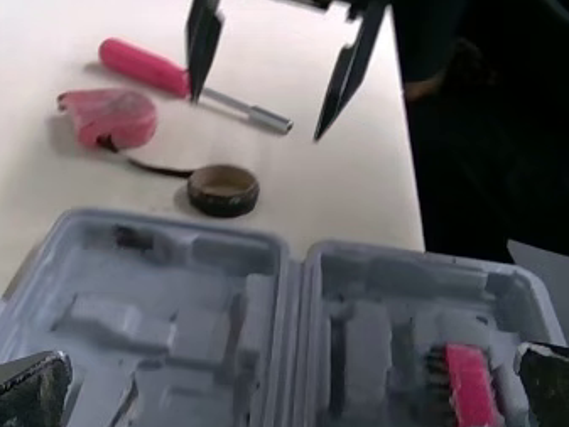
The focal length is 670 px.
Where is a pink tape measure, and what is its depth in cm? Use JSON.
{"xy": [100, 120], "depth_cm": 42.4}
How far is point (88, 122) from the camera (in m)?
0.423
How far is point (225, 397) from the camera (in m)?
0.263
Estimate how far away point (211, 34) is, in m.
0.386
